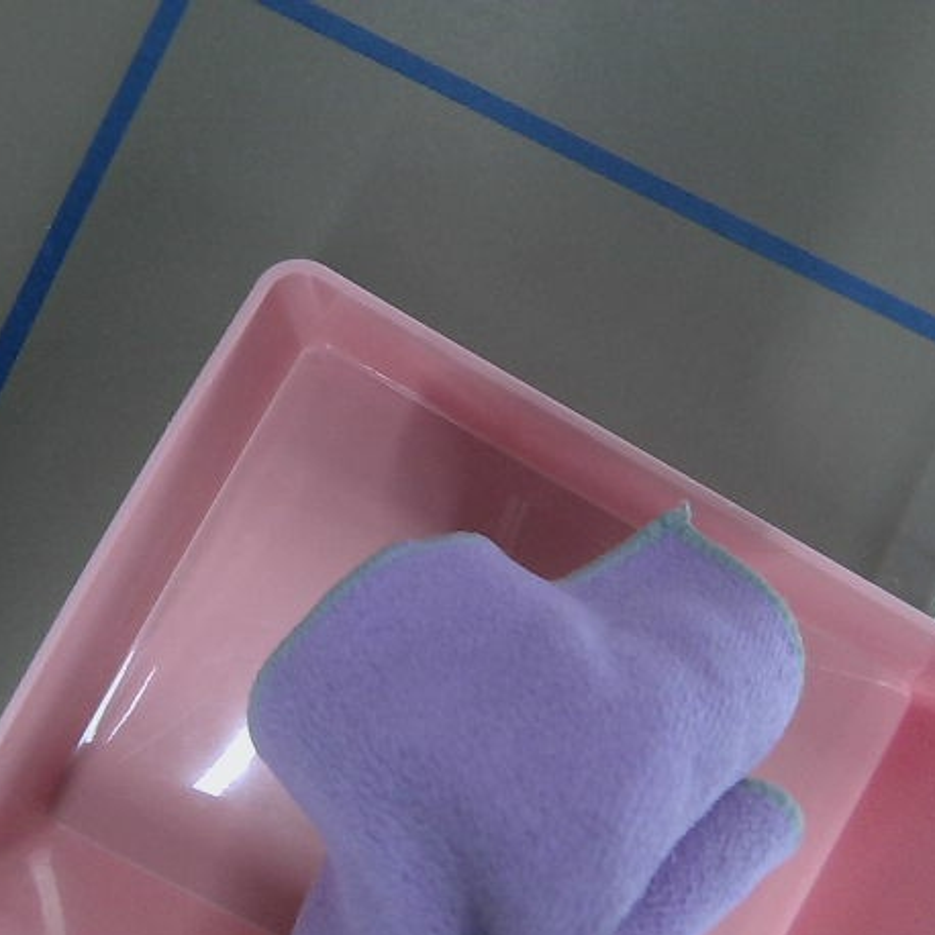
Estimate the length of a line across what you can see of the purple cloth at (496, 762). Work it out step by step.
Real size ~ 12.1 cm
Opposite edges: (285, 786), (782, 730)
Size in pixels = sqrt((782 - 285)**2 + (786 - 730)**2) = 500 px
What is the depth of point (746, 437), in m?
0.401
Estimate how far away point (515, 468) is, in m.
0.387
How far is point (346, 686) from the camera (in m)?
0.214
